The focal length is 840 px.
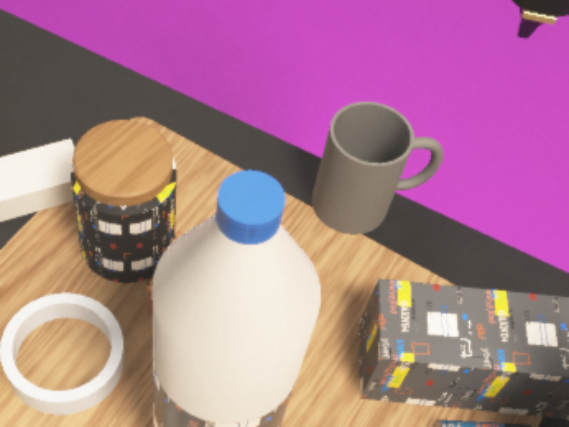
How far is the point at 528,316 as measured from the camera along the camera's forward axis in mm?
640

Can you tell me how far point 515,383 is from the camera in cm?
62.6

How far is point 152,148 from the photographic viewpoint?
2.055 ft

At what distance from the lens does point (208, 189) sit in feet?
2.505

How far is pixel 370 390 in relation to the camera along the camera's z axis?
64.6 centimetres

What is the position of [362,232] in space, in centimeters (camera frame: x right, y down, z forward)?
(6.8, 1.8, 75.4)

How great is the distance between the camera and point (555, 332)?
24.96 inches

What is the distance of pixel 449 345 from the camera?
0.616 metres

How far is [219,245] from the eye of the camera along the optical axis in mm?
385

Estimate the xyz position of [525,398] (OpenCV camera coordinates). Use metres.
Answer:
(0.181, 0.141, 0.646)

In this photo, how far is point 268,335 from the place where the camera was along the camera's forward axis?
1.334 feet
